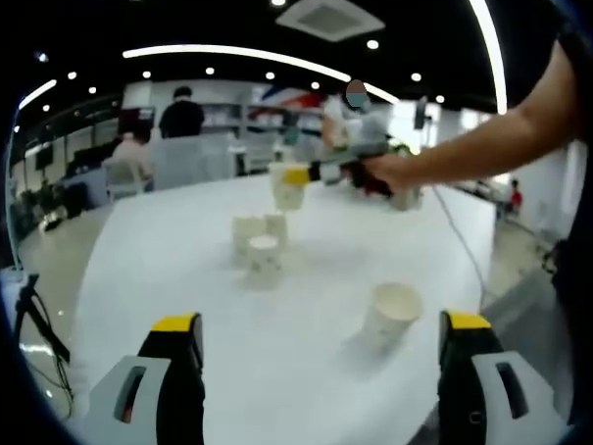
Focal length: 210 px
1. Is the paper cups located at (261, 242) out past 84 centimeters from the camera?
nope
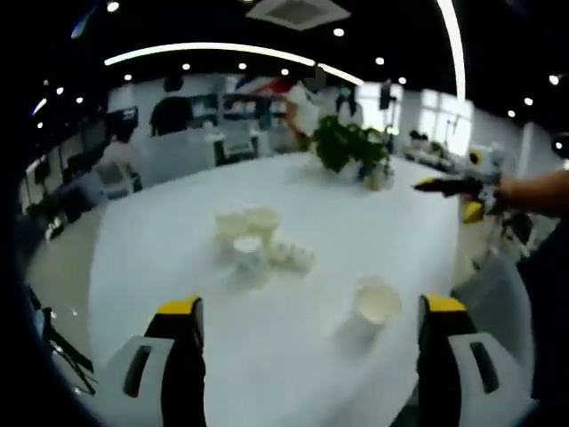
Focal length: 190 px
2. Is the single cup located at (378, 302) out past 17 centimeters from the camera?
yep
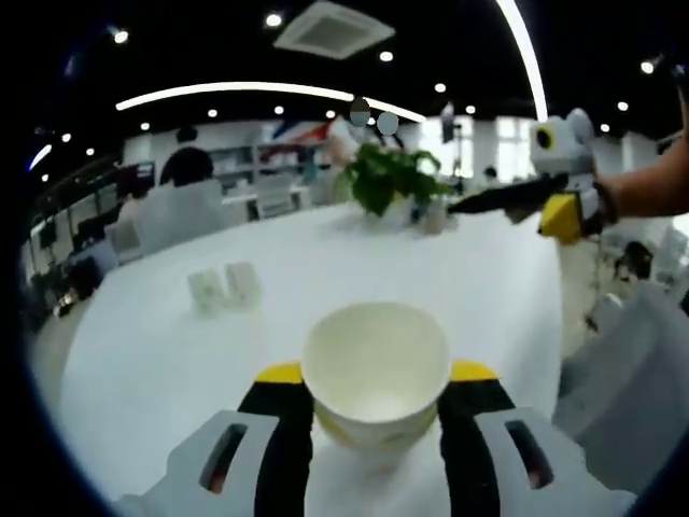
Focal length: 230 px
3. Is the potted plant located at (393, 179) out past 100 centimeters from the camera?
nope
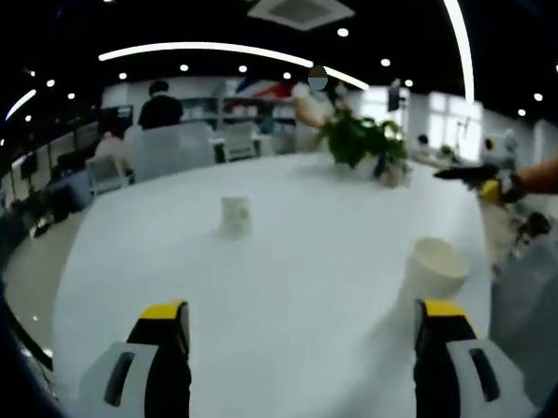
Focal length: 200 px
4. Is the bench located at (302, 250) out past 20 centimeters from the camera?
yep
